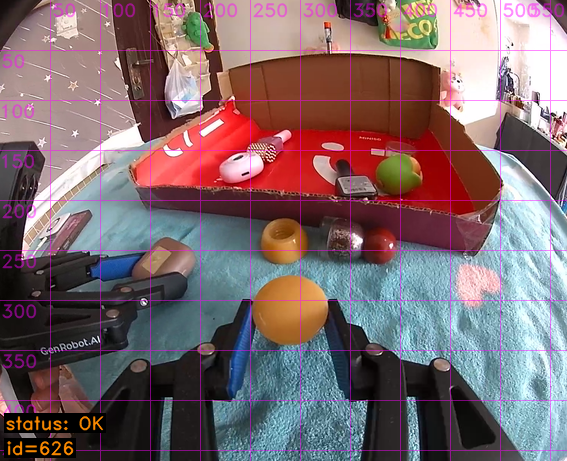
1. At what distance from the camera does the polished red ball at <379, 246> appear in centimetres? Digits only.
14.6
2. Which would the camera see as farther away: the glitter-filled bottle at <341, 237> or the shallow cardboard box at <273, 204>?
shallow cardboard box
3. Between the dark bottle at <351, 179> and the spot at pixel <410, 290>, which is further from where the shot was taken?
dark bottle at <351, 179>
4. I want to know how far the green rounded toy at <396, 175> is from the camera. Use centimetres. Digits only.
19.9
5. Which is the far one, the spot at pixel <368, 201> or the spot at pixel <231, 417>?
spot at pixel <368, 201>
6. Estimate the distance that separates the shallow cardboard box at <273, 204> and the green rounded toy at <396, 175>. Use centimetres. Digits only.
12.1
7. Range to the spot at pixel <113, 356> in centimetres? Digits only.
11.9
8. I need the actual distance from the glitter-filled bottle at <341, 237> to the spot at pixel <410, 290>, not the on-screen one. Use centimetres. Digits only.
6.1
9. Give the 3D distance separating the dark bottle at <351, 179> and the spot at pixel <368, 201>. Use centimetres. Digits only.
6.6
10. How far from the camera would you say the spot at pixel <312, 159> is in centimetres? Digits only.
28.8
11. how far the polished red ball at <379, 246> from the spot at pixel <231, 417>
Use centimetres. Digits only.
13.9
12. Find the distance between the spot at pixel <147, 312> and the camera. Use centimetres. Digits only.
14.8
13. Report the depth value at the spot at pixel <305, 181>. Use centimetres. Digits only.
24.8
